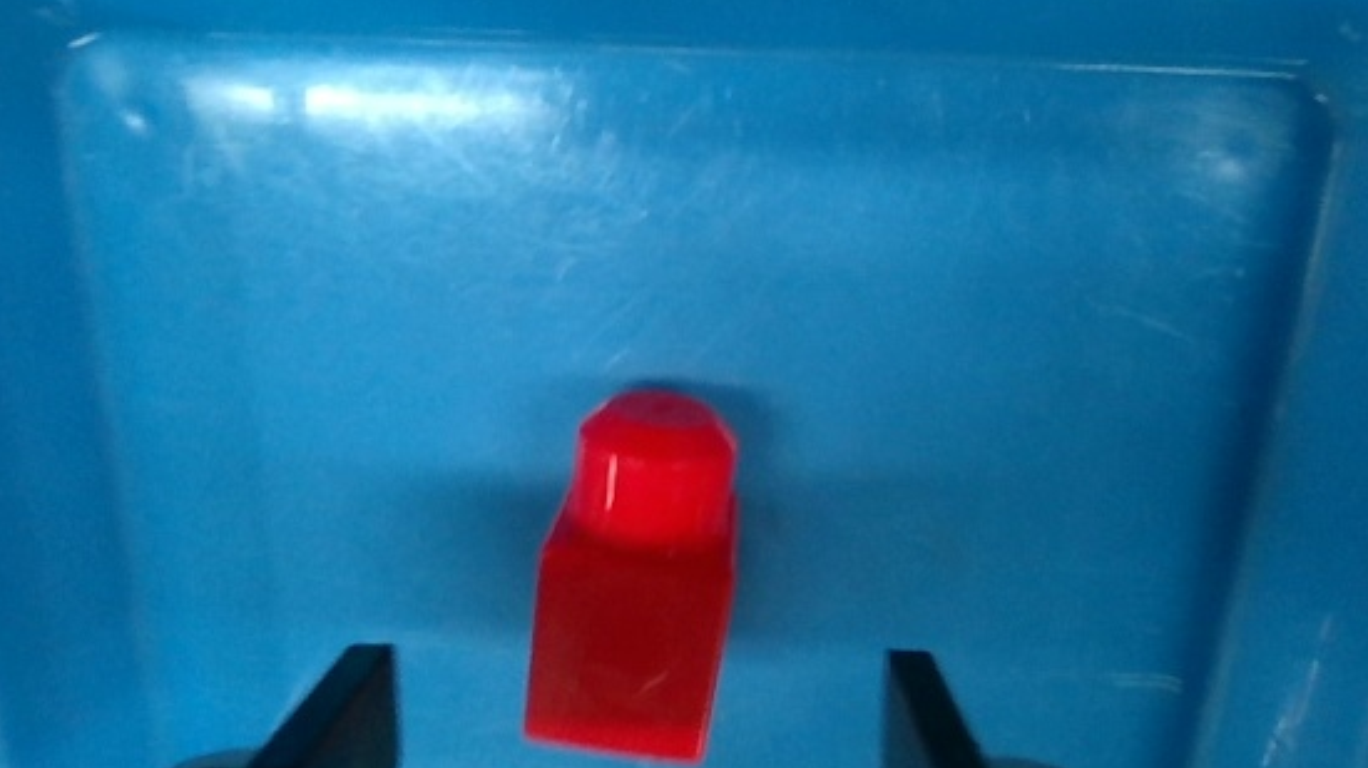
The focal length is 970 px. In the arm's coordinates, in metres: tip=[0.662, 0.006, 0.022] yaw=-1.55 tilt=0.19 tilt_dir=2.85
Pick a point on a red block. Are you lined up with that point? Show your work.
Red block: pixel (635, 605)
Going straight down, the gripper lands at: (638, 717)
Gap right in the image ≈ 0.000 m
Gap up in the image ≈ 0.024 m
Image right, in the arm's axes = (cos(yaw), sin(yaw)) = (cos(-1.55), sin(-1.55)) = (0.021, -1.000)
Image up, in the arm's axes = (-sin(yaw), cos(yaw)) = (1.000, 0.021)
Move = gap right × image right + gap up × image up = 0.000 × (0.021, -1.000) + 0.024 × (1.000, 0.021) = (0.024, 0.001) m
Target = tip + move = (0.662, 0.006) + (0.024, 0.001) = (0.686, 0.007) m
Distance to move = √(0.024² + 0.001²) = 0.024 m
Lined up (within 0.02 m)? 0.024 ≥ 0.02, so no
